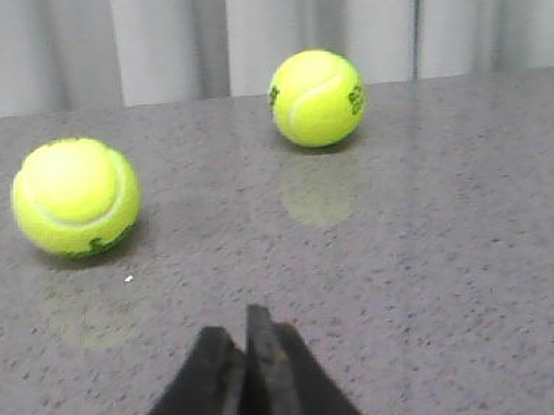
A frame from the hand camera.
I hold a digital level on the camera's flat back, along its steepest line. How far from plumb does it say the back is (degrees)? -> 28 deg
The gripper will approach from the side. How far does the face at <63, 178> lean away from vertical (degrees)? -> 43 deg
